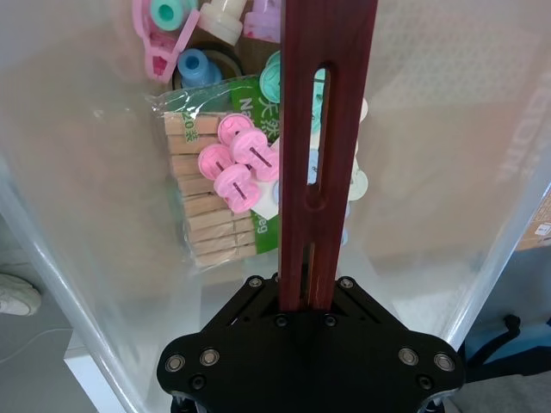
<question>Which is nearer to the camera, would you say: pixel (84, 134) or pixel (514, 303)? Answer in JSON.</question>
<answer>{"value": "pixel (84, 134)"}</answer>
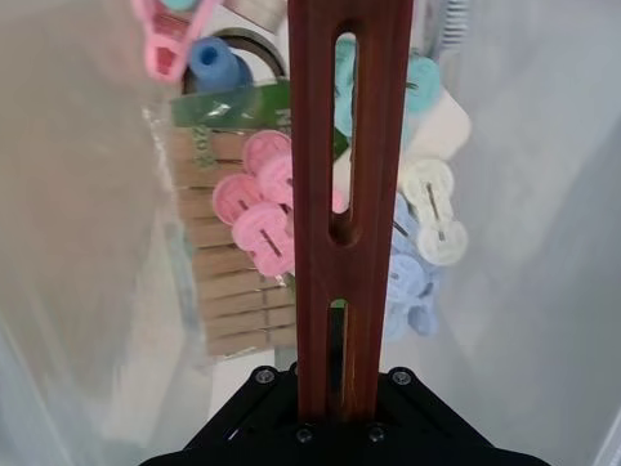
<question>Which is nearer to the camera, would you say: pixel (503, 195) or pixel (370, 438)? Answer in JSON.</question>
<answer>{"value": "pixel (370, 438)"}</answer>
